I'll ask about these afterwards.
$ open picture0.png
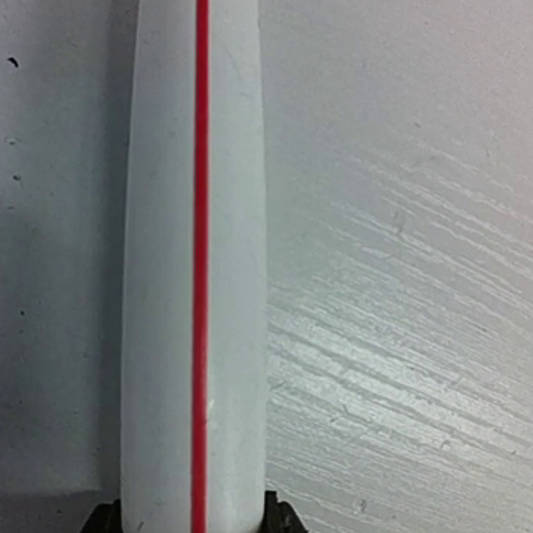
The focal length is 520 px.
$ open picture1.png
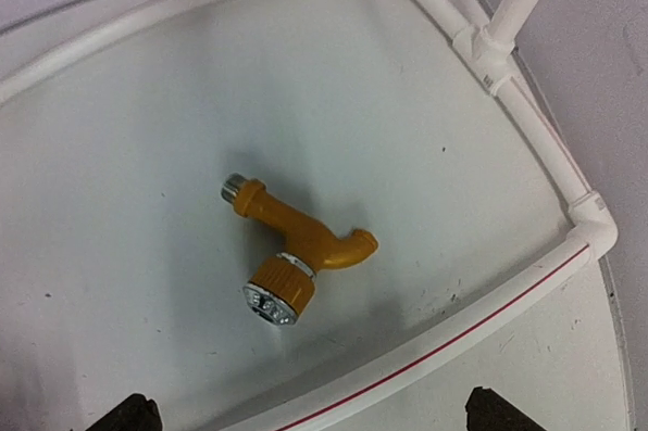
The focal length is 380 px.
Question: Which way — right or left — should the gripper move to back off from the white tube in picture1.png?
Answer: left

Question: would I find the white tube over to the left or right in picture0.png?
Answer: left

